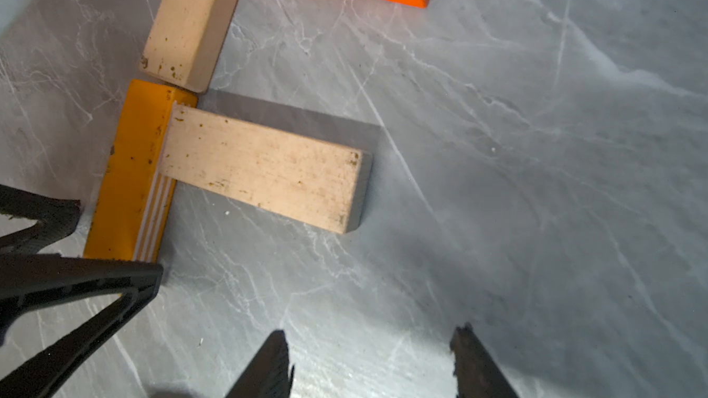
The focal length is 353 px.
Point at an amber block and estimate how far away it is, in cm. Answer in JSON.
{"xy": [130, 174], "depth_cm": 15.6}
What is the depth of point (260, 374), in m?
0.08
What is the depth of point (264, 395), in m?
0.07
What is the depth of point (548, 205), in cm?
12.1
